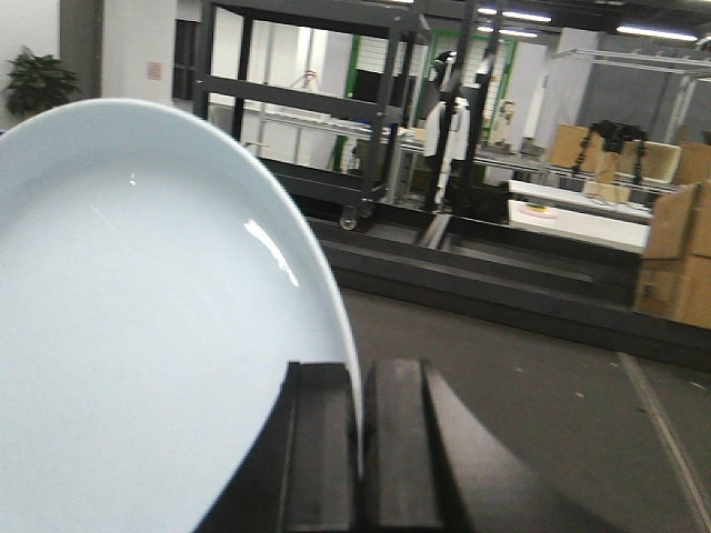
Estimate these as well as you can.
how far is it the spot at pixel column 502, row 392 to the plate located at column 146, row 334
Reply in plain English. As the crow flies, the spot at pixel column 502, row 392 to the plate located at column 146, row 334 is 73.4 centimetres.
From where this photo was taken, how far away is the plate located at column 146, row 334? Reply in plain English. Seen from the camera, the plate located at column 146, row 334 lies at a depth of 16.2 centimetres.
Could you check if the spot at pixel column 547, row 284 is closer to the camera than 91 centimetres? No
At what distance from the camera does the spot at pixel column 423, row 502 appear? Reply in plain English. Looking through the camera, the spot at pixel column 423, row 502 is about 7.6 centimetres away.
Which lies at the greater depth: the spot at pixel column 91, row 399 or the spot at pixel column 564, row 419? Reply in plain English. Of the spot at pixel column 91, row 399 and the spot at pixel column 564, row 419, the one sitting further away is the spot at pixel column 564, row 419.
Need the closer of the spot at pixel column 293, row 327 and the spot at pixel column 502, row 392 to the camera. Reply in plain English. Between the spot at pixel column 293, row 327 and the spot at pixel column 502, row 392, the one that comes first in depth is the spot at pixel column 293, row 327.
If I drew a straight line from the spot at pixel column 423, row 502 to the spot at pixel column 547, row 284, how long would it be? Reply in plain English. Straight-line distance, the spot at pixel column 423, row 502 to the spot at pixel column 547, row 284: 117.7 centimetres.
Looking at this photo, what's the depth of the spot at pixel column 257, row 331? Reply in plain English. Along the camera's viewing axis, the spot at pixel column 257, row 331 is 15.4 centimetres out.
